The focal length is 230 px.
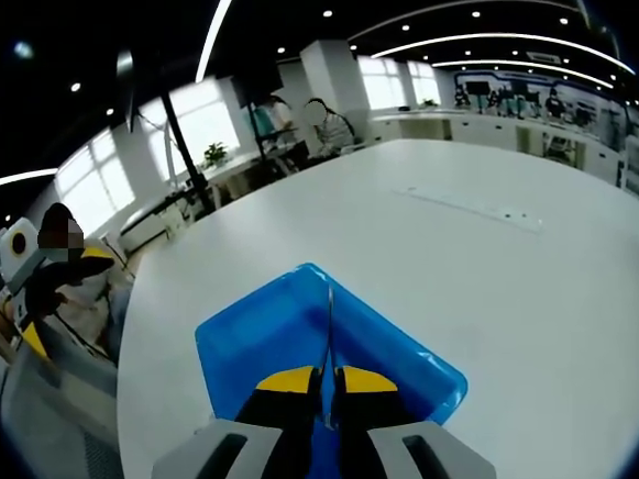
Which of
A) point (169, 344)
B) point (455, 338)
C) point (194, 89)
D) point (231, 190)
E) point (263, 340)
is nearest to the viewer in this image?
point (455, 338)

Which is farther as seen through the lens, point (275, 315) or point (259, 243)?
point (259, 243)

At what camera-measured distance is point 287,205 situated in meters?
0.525

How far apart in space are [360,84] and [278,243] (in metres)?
4.212

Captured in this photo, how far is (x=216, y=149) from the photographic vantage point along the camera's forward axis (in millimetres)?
2693

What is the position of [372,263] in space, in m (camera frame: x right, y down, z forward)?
(0.063, 0.028, 0.269)

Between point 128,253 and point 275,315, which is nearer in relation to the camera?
point 275,315

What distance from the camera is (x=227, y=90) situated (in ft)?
11.316

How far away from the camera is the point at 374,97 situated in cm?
447.4

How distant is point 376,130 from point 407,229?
3219mm

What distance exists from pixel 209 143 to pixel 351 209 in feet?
13.694

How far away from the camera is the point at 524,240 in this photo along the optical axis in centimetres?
21.9

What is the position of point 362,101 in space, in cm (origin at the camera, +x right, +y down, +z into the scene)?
(74.3, -248.6, 357.5)

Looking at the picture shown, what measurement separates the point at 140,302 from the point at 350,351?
0.402m

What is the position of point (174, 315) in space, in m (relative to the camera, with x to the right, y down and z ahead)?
(-0.212, 0.107, 0.275)

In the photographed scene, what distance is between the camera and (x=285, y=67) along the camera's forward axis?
143.29 inches

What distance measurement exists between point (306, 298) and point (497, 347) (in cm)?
17.9

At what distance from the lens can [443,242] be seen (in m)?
0.266

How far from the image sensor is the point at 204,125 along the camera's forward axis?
3459 mm

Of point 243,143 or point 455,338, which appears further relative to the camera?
point 243,143

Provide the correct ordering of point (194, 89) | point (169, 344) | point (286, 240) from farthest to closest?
point (194, 89)
point (286, 240)
point (169, 344)

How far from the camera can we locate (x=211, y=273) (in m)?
0.351

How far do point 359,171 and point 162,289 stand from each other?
56.2cm
